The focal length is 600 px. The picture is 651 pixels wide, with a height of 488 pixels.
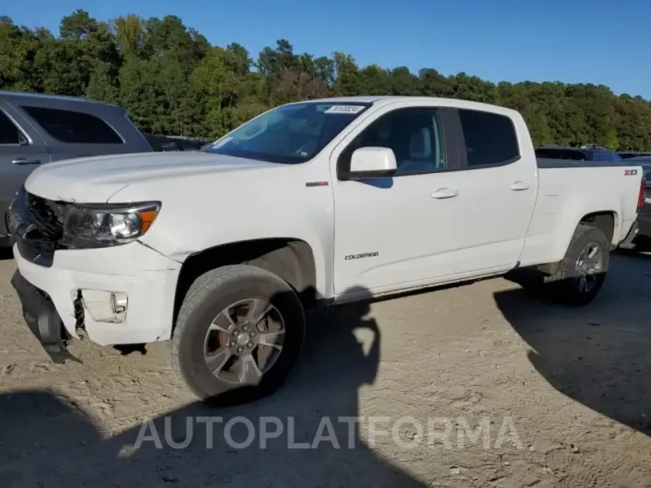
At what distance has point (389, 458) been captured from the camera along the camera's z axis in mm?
3131

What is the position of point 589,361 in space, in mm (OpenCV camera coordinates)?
(2018, 896, 4575)

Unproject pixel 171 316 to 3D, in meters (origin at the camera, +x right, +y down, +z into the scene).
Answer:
(-0.84, 0.39, 3.27)

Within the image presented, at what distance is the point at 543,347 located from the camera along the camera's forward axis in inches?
190

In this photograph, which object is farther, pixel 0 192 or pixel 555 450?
pixel 0 192

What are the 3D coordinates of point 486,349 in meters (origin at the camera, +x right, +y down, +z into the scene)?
(1.27, 0.83, 4.73)

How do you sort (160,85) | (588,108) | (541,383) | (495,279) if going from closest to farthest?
(541,383) → (495,279) → (160,85) → (588,108)

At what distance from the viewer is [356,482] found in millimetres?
2923

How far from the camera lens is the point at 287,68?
6871 cm

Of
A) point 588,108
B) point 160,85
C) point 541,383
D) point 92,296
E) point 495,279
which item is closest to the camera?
point 92,296

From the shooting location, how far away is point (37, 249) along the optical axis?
3.44 metres

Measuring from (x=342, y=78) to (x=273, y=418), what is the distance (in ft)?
209

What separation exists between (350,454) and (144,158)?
2.30m

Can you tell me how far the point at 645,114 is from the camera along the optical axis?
223 feet

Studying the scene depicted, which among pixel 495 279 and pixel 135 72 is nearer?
pixel 495 279

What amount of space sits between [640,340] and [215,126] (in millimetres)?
44637

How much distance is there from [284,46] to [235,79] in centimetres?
1662

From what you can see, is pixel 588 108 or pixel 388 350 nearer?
pixel 388 350

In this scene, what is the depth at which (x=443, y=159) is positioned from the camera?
14.9 feet

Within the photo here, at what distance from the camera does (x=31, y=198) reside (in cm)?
365

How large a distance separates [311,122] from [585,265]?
3141mm

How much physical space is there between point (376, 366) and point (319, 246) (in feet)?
3.58

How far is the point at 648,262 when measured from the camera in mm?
8561
